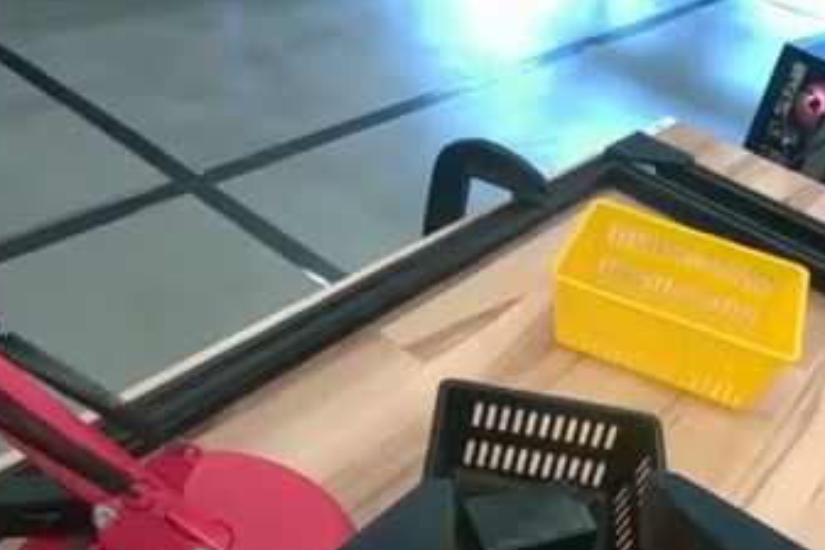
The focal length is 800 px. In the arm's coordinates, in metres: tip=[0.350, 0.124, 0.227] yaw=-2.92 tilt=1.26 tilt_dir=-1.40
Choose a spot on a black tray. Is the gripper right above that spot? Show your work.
Black tray: at (538, 543)
Where the gripper would land: below the picture
Offset right in the picture ≈ 0.051 m
Offset up in the picture ≈ 0.172 m
Picture right, in the arm's axes = (cos(yaw), sin(yaw)) = (cos(-2.92), sin(-2.92)) = (-0.976, -0.220)
Picture up, in the arm's axes = (-sin(yaw), cos(yaw)) = (0.220, -0.976)
Move = offset right × picture right + offset up × picture up = 0.051 × (-0.976, -0.220) + 0.172 × (0.220, -0.976) = (-0.012, -0.179) m
Target = tip + move = (0.350, 0.124) + (-0.012, -0.179) = (0.338, -0.055) m
Distance to move = √((-0.012)² + (-0.179)²) = 0.179 m
Lined up (within 0.02 m)? 0.179 ≥ 0.02, so no
